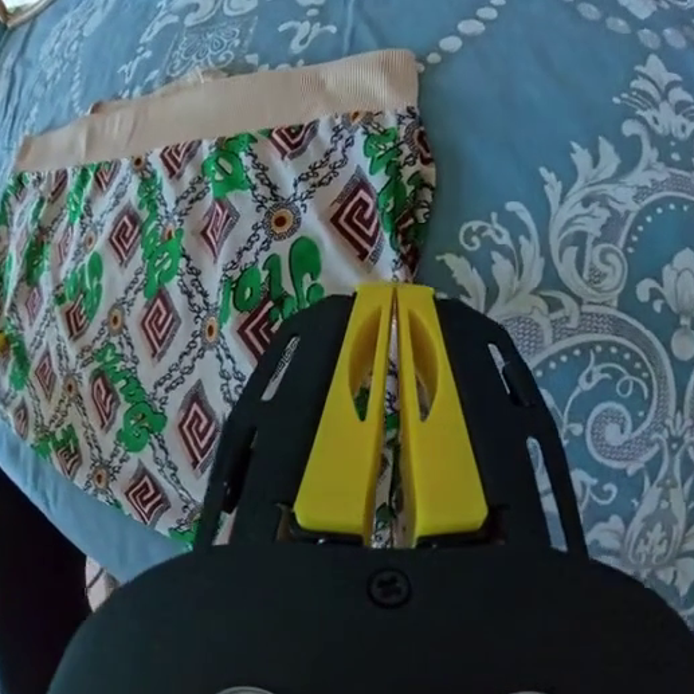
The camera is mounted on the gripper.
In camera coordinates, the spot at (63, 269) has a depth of 0.374 metres.
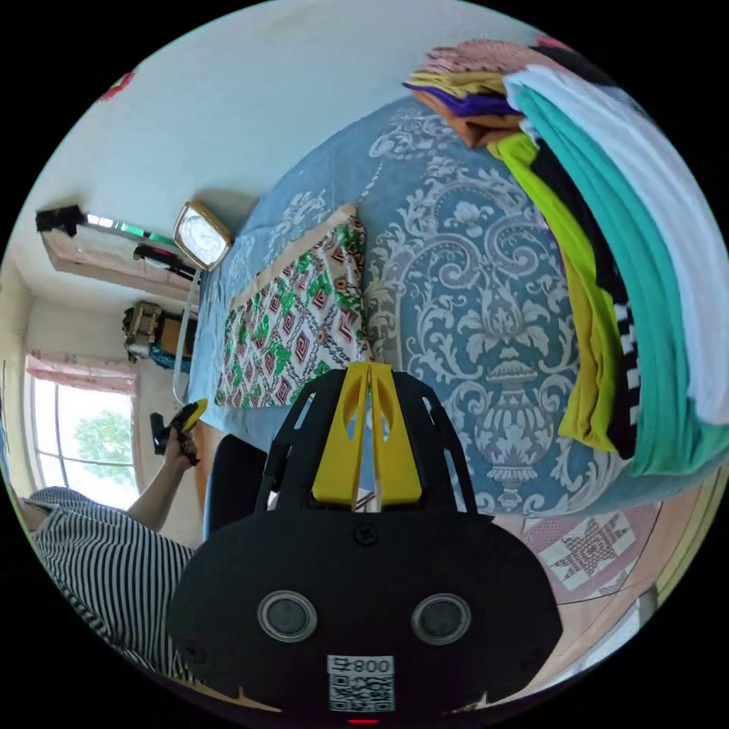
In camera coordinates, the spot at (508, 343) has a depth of 0.206 metres.
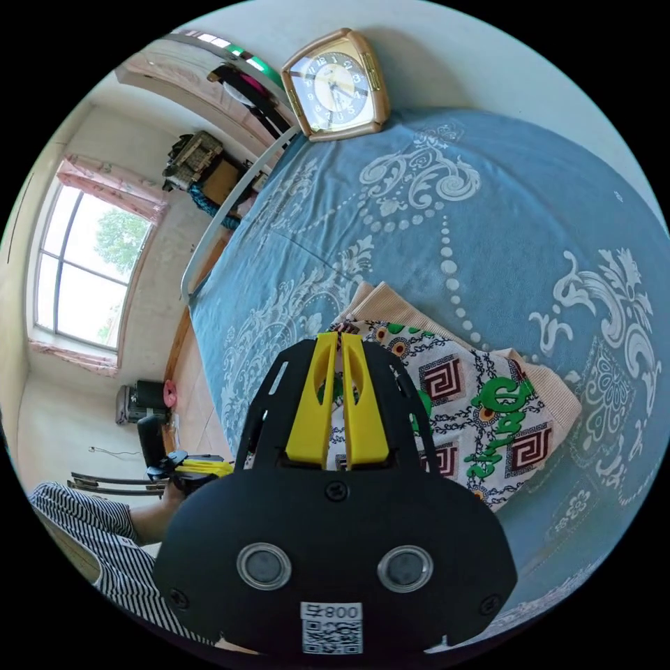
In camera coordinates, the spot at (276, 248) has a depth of 0.495 metres.
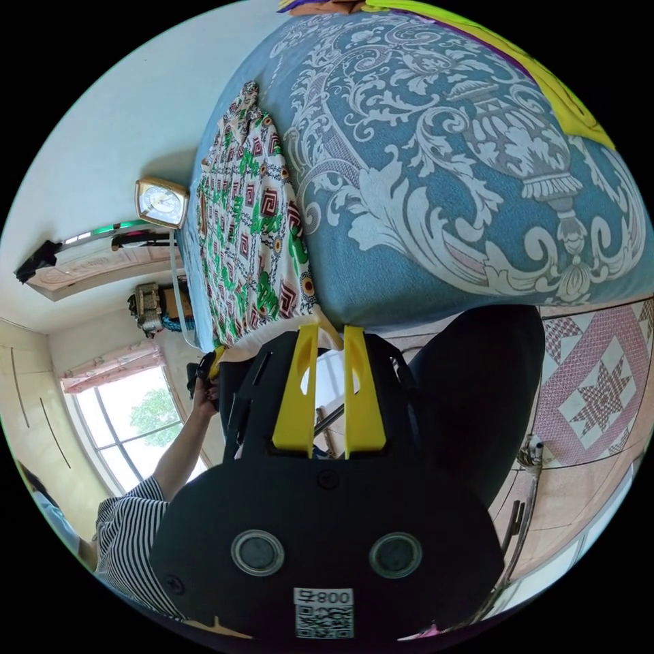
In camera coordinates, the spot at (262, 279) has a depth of 0.291 metres.
